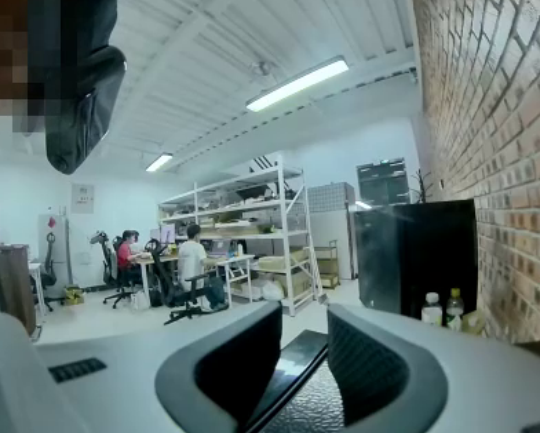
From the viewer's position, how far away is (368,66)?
188.8cm

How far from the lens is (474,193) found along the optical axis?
722 millimetres

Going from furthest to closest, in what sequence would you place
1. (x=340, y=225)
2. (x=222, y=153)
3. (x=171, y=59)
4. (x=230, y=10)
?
(x=222, y=153), (x=340, y=225), (x=171, y=59), (x=230, y=10)

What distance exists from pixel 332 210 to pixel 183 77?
3.164m

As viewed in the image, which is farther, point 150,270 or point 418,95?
point 150,270

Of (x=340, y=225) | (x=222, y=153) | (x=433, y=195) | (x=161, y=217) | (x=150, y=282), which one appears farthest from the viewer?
(x=161, y=217)

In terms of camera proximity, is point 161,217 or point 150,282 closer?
point 150,282

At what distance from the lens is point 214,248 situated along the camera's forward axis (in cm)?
311.1

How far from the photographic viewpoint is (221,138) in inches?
143.22

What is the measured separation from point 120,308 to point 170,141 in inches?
125.32

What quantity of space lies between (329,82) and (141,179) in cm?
417.4

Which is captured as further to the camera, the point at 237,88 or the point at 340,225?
the point at 340,225

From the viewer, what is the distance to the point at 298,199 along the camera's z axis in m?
3.054

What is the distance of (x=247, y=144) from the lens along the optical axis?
3.680 metres

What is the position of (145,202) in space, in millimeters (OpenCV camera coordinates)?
(-2708, -275, 4238)

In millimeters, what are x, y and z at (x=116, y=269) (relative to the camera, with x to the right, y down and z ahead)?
(-2478, 875, 2998)

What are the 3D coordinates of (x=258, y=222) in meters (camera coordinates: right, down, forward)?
(-0.174, 0.092, 3.060)

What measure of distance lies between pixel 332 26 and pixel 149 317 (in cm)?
398.3

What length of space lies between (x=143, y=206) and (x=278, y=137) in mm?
3201

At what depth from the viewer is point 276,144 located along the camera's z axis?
10.914ft

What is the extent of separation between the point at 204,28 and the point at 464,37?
2.033 metres

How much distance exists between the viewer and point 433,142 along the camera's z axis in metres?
1.744

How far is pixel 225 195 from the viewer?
3.667 meters
